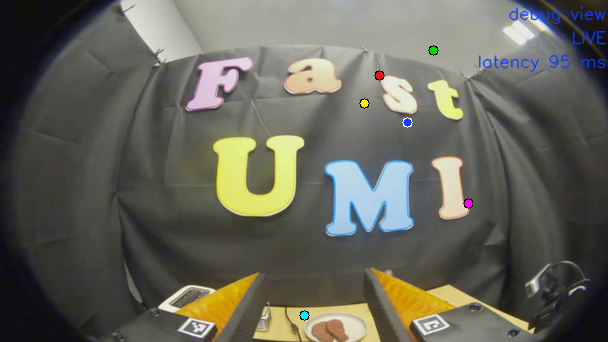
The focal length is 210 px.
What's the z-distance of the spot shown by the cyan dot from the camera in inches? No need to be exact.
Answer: 23 inches
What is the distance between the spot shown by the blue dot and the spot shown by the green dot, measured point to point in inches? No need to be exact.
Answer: 72 inches
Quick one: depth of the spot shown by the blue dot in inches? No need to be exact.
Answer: 31 inches
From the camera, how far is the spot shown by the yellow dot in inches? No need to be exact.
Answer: 33 inches
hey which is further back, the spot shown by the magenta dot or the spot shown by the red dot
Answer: The spot shown by the red dot
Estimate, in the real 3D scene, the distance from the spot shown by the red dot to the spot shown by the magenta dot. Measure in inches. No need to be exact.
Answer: 32 inches
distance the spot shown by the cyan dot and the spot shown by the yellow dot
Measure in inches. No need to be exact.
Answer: 40 inches
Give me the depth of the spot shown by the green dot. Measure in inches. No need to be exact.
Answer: 61 inches
